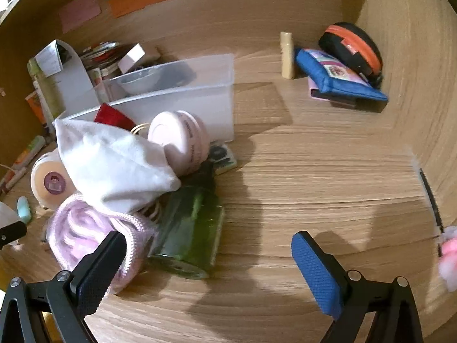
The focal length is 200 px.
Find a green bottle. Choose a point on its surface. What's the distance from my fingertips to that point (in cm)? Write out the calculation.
Where the fingertips would meet: at (209, 234), depth ≈ 12.9 cm
Green bottle: at (185, 243), depth ≈ 11.0 cm
Forward = object depth - fingertip depth = 11.0 - 12.9 = -1.9 cm
Right of the fingertips ≈ -1.4 cm
Down from the fingertips ≈ 0.0 cm
Straight-line distance = √(forward² + right² + down²) = √((-1.9)² + (-1.4)² + 0.0²) = 2.4 cm
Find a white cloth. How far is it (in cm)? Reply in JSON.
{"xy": [119, 171], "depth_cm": 12.2}
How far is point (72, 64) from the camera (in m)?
0.295
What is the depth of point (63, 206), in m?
0.156
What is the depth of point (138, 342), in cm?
9.4
